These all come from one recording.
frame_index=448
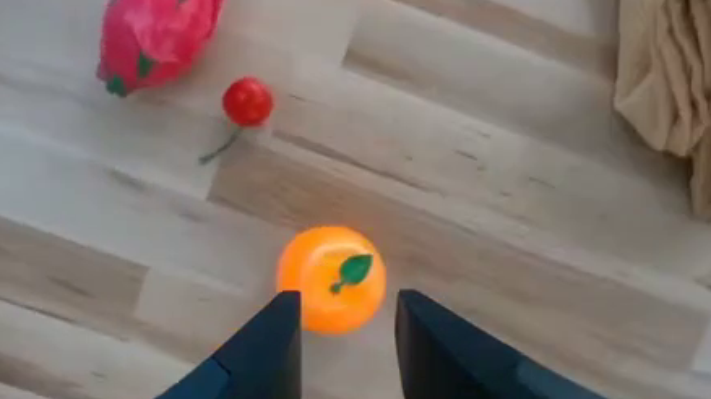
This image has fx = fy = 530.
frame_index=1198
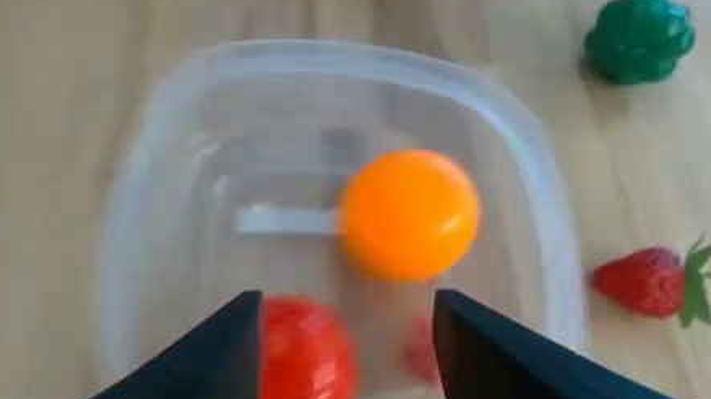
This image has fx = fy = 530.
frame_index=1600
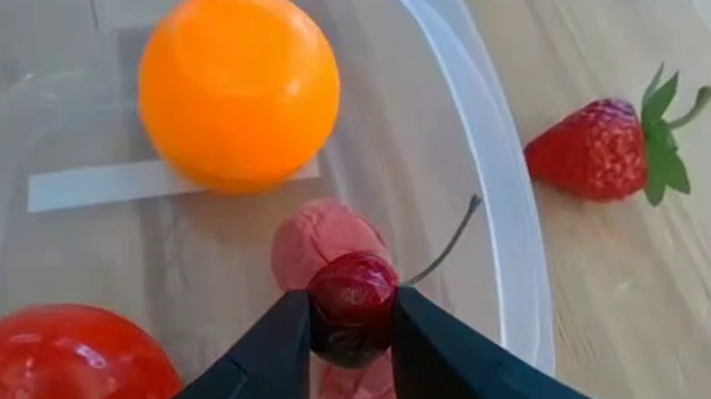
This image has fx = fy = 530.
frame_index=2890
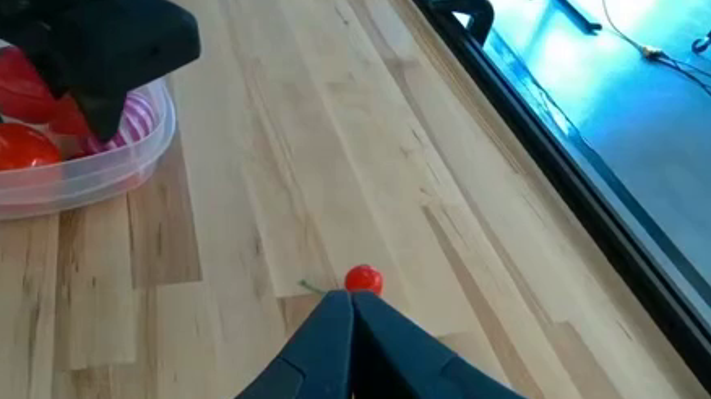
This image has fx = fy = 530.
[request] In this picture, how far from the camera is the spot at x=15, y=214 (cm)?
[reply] 32 centimetres.
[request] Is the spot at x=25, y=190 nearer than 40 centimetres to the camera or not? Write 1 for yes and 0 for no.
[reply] 1
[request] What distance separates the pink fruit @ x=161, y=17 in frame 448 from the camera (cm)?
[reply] 23 centimetres.
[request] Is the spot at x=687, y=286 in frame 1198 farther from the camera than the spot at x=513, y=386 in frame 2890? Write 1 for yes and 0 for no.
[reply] 0
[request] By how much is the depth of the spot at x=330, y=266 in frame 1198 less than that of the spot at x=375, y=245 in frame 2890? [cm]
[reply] 16 centimetres.
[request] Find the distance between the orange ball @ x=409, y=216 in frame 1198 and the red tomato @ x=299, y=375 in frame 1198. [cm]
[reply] 7 centimetres.
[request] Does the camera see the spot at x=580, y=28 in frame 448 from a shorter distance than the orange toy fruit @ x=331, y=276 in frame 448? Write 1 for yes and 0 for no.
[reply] 0
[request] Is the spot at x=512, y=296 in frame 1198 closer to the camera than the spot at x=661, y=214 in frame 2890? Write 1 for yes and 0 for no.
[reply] 1
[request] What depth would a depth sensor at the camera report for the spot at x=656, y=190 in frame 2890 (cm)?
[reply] 235 centimetres.
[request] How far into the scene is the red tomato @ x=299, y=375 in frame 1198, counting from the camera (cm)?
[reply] 16 centimetres.
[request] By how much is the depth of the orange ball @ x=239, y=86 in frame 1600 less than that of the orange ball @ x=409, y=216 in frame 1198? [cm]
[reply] 8 centimetres.
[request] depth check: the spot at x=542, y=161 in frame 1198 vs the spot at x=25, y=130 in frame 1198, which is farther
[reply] The spot at x=542, y=161 in frame 1198.
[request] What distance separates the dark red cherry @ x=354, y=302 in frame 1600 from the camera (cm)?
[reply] 10 centimetres.
